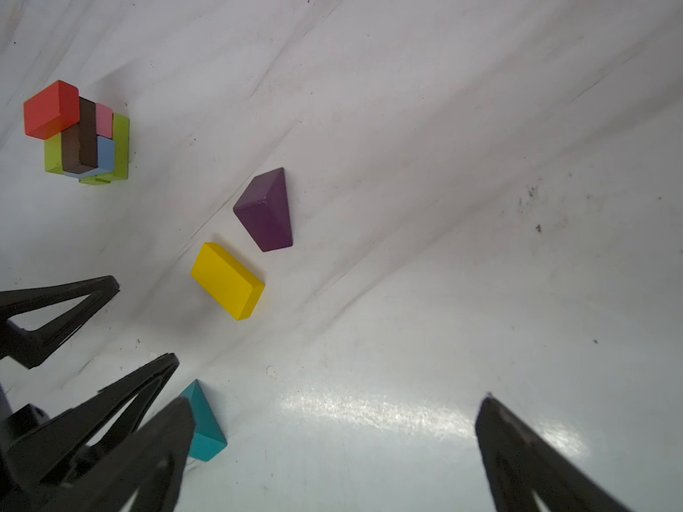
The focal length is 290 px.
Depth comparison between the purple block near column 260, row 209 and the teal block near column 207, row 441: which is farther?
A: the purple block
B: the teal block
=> B
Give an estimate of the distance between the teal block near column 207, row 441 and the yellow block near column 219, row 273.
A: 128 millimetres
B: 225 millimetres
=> A
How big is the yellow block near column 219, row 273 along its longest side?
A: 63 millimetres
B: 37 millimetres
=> A
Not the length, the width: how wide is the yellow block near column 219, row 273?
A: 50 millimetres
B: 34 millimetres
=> B
